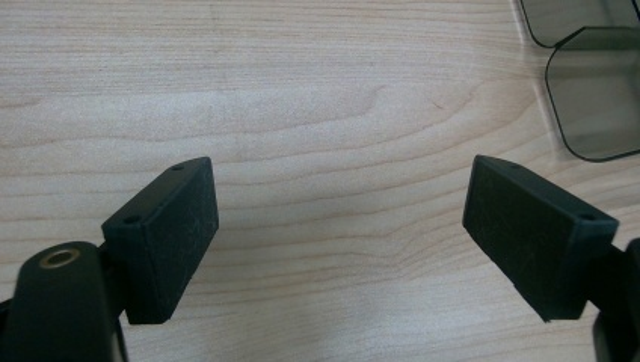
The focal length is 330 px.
Please report the distance between the lens and pixel x=361, y=100.
Options: 45 millimetres | 99 millimetres | 145 millimetres | 67 millimetres
145 millimetres

Which is at a greater distance from the camera, pixel x=373, y=56 or pixel x=292, y=202?
Options: pixel x=292, y=202 | pixel x=373, y=56
pixel x=373, y=56

At what distance from the camera does pixel x=231, y=130 appear?
Options: 197 millimetres | 86 millimetres | 130 millimetres
130 millimetres

What is the distance between the camera and pixel x=189, y=249?
Options: 86 millimetres | 9 millimetres | 41 millimetres | 19 millimetres
86 millimetres

I want to know how far pixel x=388, y=258 is from the camera.
Options: 248 millimetres | 134 millimetres | 39 millimetres | 72 millimetres
134 millimetres

I want to know how far pixel x=388, y=258 is from pixel x=227, y=156.
Options: 15 millimetres | 77 millimetres | 45 millimetres | 26 millimetres
77 millimetres

What's the straight distance from pixel x=361, y=100 over to pixel x=231, y=130?
Options: 94 millimetres | 58 millimetres
58 millimetres

